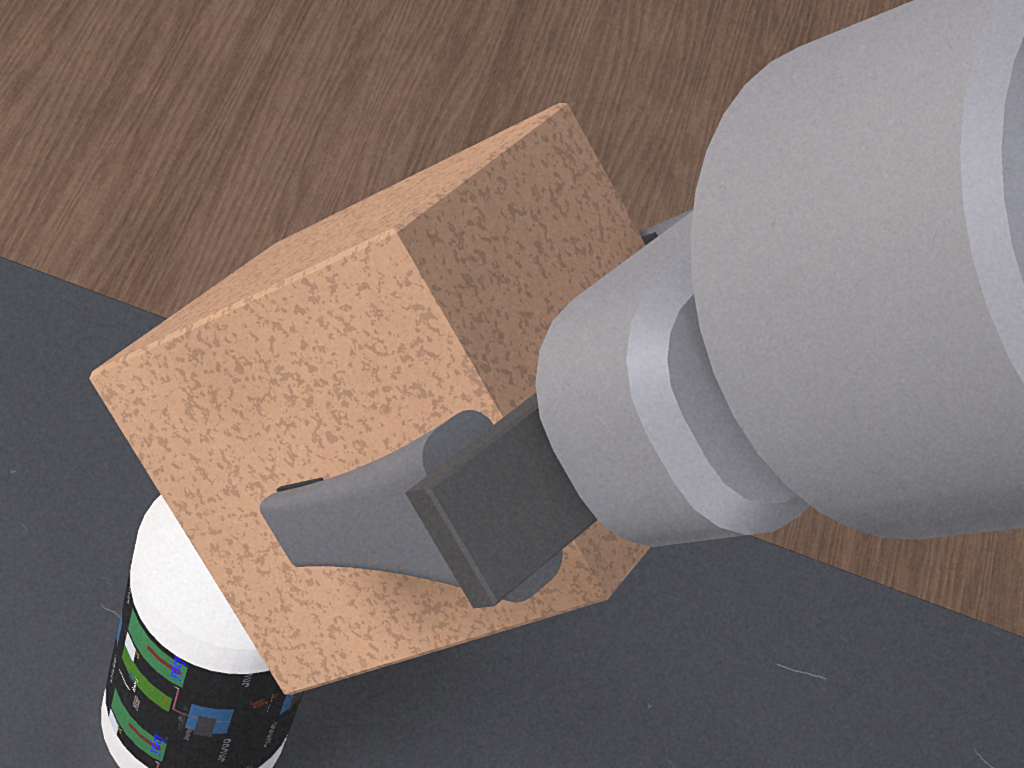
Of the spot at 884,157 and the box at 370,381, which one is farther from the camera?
box at 370,381
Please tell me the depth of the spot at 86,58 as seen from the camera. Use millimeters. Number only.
1944
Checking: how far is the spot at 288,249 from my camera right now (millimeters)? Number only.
382
